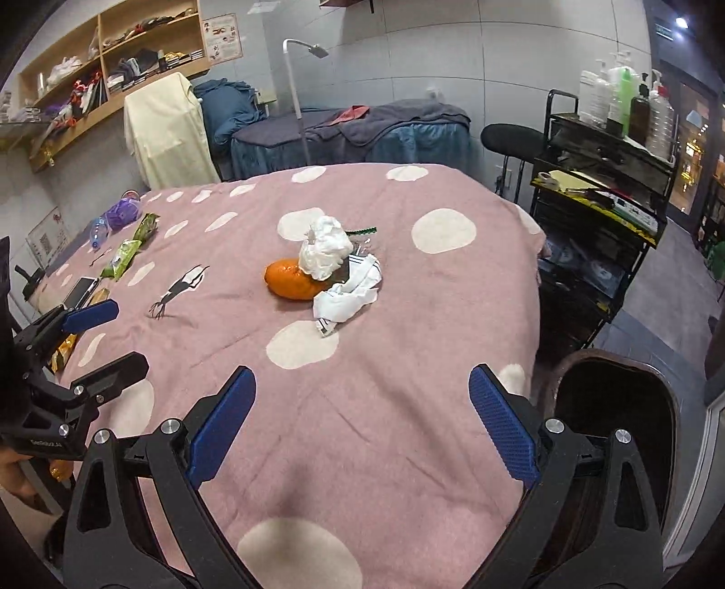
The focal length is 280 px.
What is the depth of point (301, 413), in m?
0.163
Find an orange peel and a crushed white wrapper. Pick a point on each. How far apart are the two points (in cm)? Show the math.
Orange peel: pixel (290, 280), depth ~ 27.8 cm
Crushed white wrapper: pixel (351, 295), depth ~ 25.6 cm
Offset in the image plane ~ 6.5 cm
Depth offset = 27.8 - 25.6 = 2.2 cm
Straight-line distance = sqrt(offset in the image plane**2 + depth offset**2) = sqrt(6.5**2 + 2.2**2) = 6.9 cm
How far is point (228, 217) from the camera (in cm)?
45.9
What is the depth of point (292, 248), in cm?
33.6
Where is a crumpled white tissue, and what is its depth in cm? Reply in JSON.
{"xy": [325, 248], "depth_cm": 26.9}
